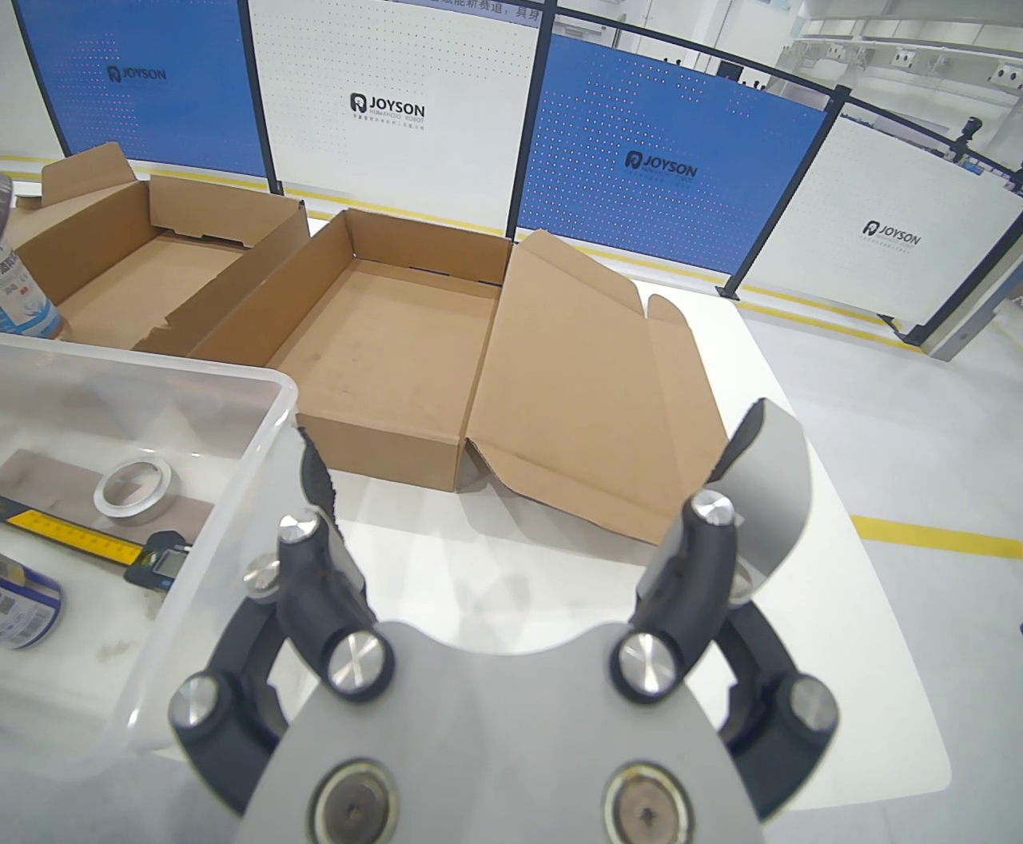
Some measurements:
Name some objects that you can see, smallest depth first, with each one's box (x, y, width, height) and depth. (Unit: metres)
yellow black digital caliper: [0, 496, 191, 95], 0.221 m
silver tape roll: [94, 457, 86, 68], 0.260 m
open cardboard box: [189, 210, 537, 332], 0.411 m
open cardboard box: [6, 143, 302, 211], 0.427 m
white barrier panel: [249, 0, 288, 233], 1.941 m
blue barrier panel: [518, 35, 305, 238], 1.976 m
white barrier panel: [747, 119, 276, 205], 2.018 m

